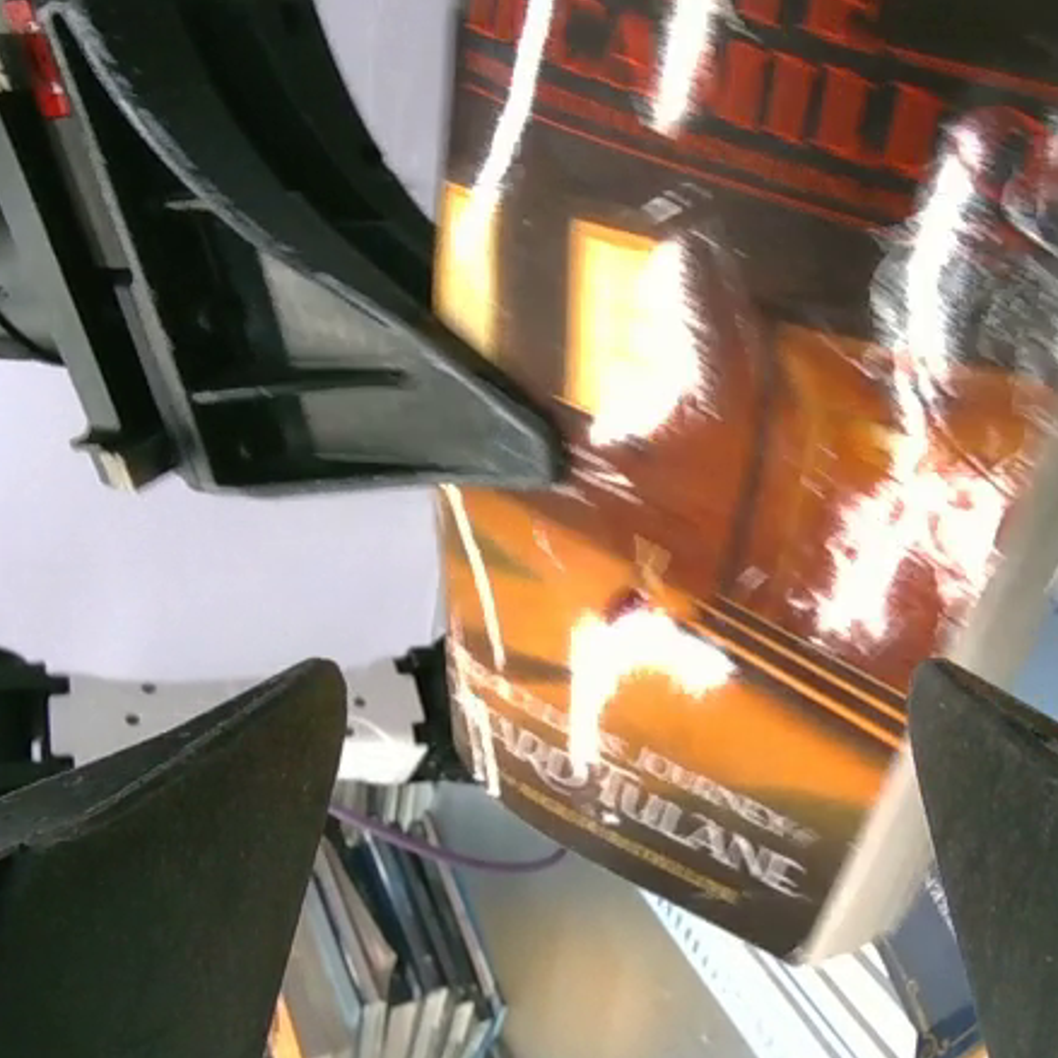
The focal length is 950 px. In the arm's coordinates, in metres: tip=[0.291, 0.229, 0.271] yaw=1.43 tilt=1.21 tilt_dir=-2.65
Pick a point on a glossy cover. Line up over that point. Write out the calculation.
Glossy cover: at (796, 225)
Going straight down, the gripper lands at: (841, 656)
Offset right in the image ≈ 0.017 m (as if seen from straight overhead; perspective puts the point's pixel left of the landing spot)
Offset up in the image ≈ 0.070 m
Image right, in the arm's axes = (cos(yaw), sin(yaw)) = (cos(1.43), sin(1.43)) = (0.140, 0.990)
Image up, in the arm's axes = (-sin(yaw), cos(yaw)) = (-0.990, 0.140)
Move = offset right · image right + offset up · image up = 0.017 · (0.140, 0.990) + 0.070 · (-0.990, 0.140) = (-0.067, 0.027) m
New position = tip + move = (0.291, 0.229) + (-0.067, 0.027) = (0.224, 0.256) m
Length of the move = √((-0.067)² + 0.027²) = 0.072 m
Already lined up (within 0.02 m)? 0.072 ≥ 0.02, so no
